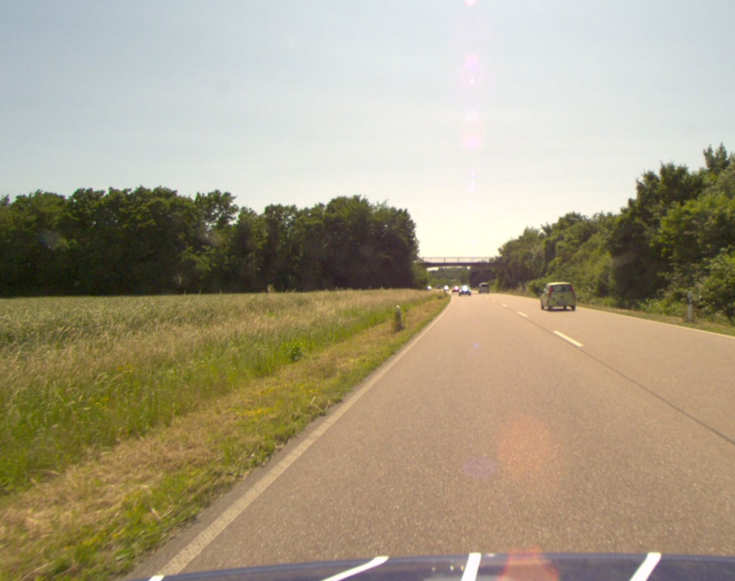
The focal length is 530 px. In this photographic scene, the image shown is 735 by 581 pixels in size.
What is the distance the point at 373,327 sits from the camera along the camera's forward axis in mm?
21330

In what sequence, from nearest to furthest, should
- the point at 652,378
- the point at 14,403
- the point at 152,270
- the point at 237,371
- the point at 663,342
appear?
the point at 14,403, the point at 652,378, the point at 237,371, the point at 663,342, the point at 152,270

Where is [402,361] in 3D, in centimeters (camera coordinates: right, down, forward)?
(94, 160, 1196)

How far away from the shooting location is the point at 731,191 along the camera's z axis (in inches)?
894

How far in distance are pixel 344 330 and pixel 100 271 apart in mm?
80357

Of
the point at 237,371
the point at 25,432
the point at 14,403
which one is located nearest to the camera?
the point at 25,432

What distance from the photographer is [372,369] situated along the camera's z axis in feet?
35.2

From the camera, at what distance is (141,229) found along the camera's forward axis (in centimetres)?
8448

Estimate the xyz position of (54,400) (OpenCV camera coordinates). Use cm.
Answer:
(-377, 139, 766)

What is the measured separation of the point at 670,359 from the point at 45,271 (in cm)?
9733

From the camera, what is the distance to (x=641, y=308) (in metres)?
24.9

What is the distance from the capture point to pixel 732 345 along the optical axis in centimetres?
1117

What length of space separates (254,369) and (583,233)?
61.7m

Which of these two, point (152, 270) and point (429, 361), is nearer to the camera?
point (429, 361)

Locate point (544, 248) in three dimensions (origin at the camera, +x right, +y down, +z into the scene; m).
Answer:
(25.38, -5.84, 70.92)

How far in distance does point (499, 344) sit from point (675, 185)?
67.9ft

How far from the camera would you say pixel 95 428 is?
669cm

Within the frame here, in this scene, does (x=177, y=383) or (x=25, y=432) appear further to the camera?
(x=177, y=383)

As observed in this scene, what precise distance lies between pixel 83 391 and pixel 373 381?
4.15m

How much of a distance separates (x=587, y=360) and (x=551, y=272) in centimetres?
5813

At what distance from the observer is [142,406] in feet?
25.2

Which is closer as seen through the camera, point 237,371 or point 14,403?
point 14,403

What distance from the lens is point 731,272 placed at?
1798 centimetres
